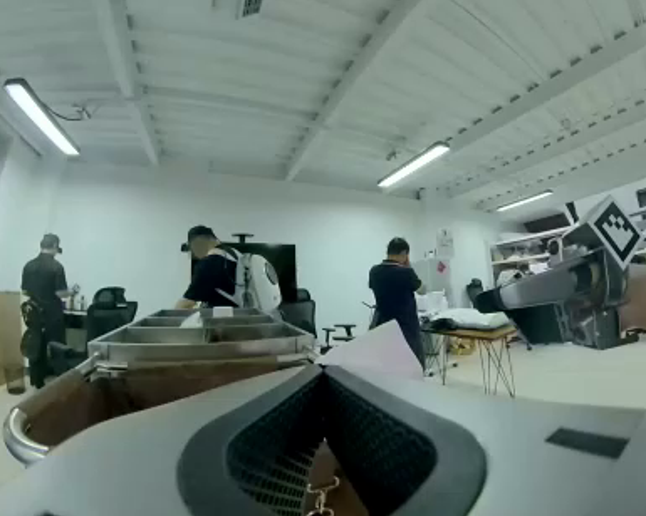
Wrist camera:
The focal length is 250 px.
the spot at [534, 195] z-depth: 4.40 meters
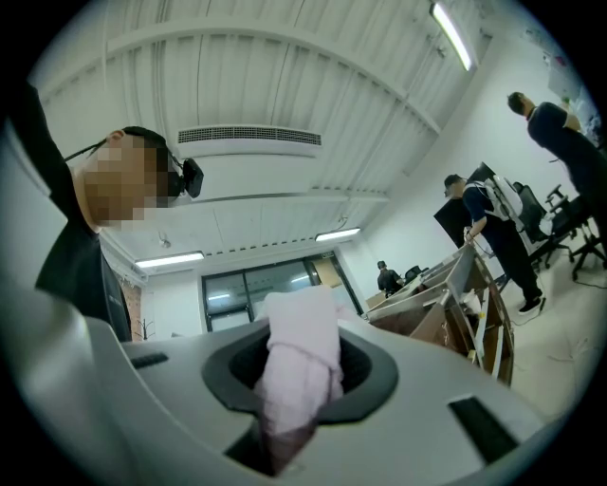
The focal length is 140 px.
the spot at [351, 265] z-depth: 3.72 meters
